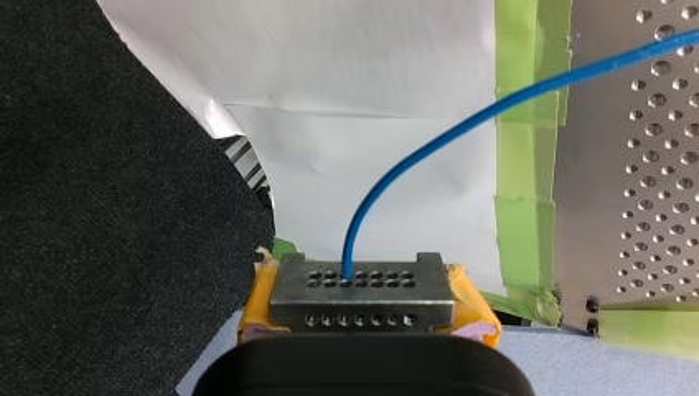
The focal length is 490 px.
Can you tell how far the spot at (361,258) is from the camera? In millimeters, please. It's about 526 millimeters away.
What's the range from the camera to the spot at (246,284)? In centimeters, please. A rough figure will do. 55 centimeters.
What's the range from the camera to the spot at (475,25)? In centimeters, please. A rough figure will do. The depth is 30 centimeters.
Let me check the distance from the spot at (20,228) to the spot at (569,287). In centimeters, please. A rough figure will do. It comes to 44 centimeters.
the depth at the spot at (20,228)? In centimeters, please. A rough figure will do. The depth is 39 centimeters.
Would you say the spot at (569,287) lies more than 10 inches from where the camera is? yes
